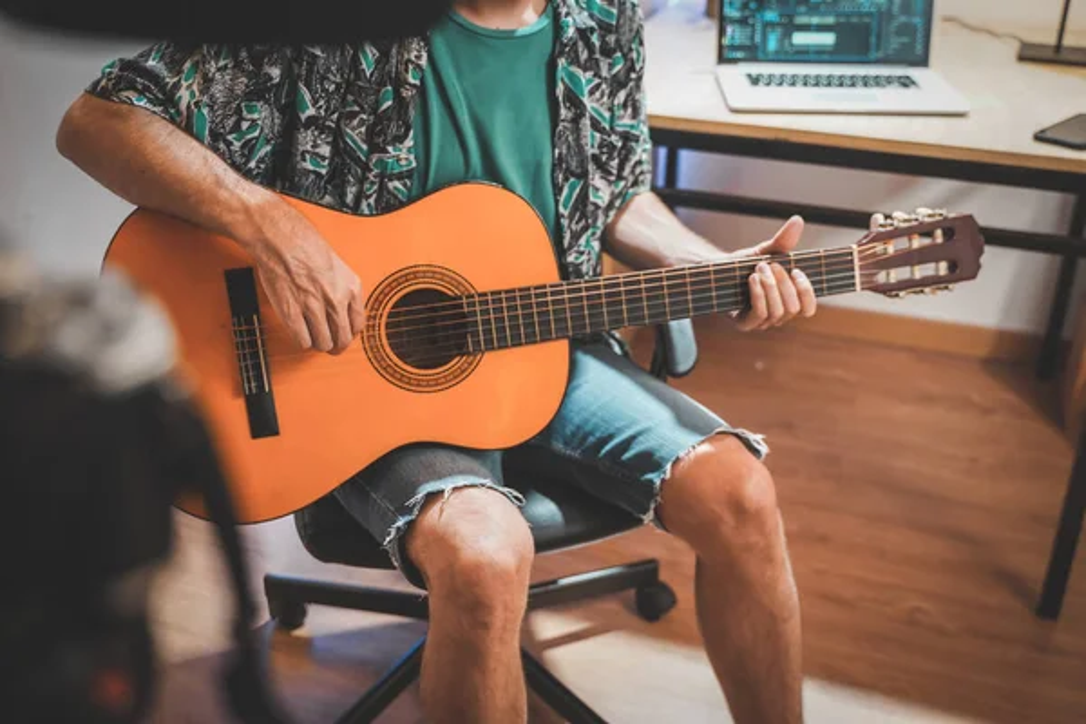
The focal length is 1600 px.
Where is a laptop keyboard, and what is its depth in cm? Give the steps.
Location: (829, 80)
Opposite edges: (748, 78), (914, 82)
Span in pixels = sqrt((914 - 748)**2 + (82 - 78)**2) = 166 px
Physical span ~ 23.6 cm
Distance from the camera = focal length * physical span / span in pixels = 1600 * 23.6 / 166 = 227.5 cm
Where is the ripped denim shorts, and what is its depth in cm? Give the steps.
Location: (578, 446)
Opposite edges: (346, 507), (755, 435)
Span in pixels = sqrt((755 - 346)**2 + (507 - 435)**2) = 415 px
Physical span ~ 47.7 cm
Distance from the camera = focal length * physical span / span in pixels = 1600 * 47.7 / 415 = 183.9 cm
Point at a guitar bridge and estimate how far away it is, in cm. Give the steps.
Location: (250, 353)
Opposite edges: (238, 270), (265, 437)
Span in pixels = sqrt((265 - 238)**2 + (437 - 270)**2) = 169 px
Physical span ~ 18.3 cm
Distance from the camera = focal length * physical span / span in pixels = 1600 * 18.3 / 169 = 173.3 cm
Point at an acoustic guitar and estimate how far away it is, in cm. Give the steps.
Location: (446, 328)
Opposite edges: (185, 364), (981, 248)
Span in pixels = sqrt((981 - 185)**2 + (364 - 248)**2) = 804 px
Physical span ~ 89.5 cm
Distance from the camera = focal length * physical span / span in pixels = 1600 * 89.5 / 804 = 178.1 cm
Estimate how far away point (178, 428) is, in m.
0.829
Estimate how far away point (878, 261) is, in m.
1.836
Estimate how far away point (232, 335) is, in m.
1.732
